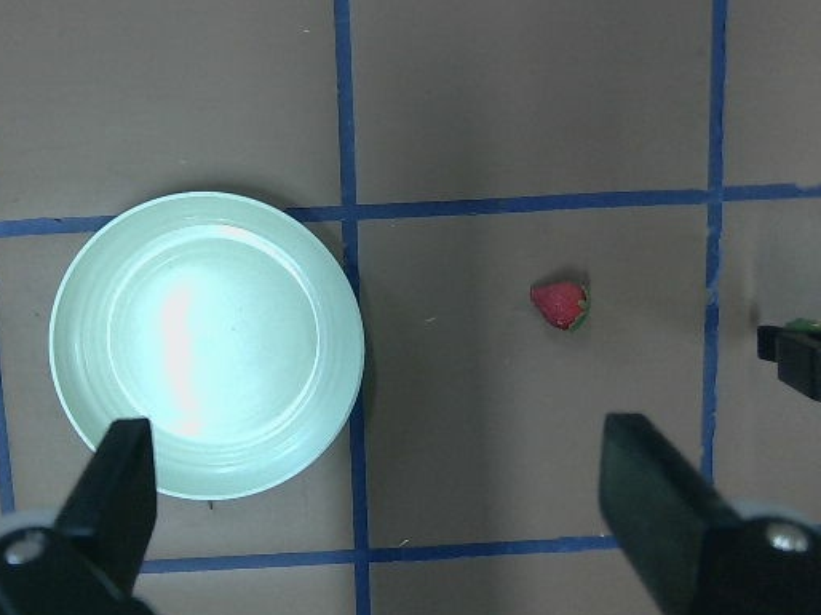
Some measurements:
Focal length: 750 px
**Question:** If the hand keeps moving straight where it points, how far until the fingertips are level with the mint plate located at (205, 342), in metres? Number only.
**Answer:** 0.314

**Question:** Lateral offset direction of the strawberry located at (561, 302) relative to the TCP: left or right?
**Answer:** right

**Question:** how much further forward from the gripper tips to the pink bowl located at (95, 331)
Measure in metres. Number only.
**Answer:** Not in this picture

